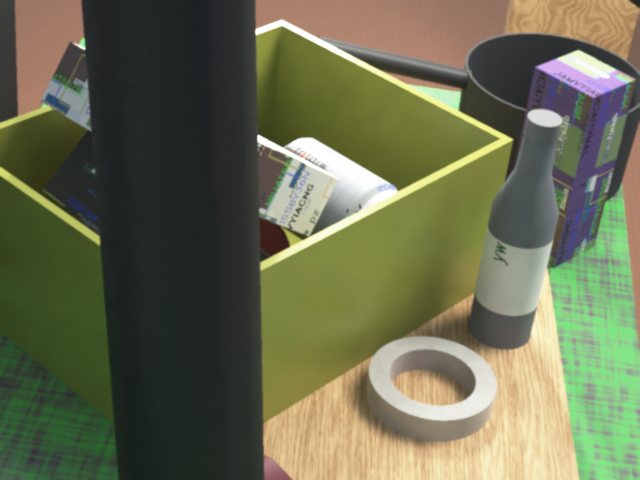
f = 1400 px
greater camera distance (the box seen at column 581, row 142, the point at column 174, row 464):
The box seen at column 581, row 142
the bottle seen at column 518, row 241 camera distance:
1.23 m
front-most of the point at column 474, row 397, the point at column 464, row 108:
The point at column 474, row 397
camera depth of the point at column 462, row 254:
1.31 m
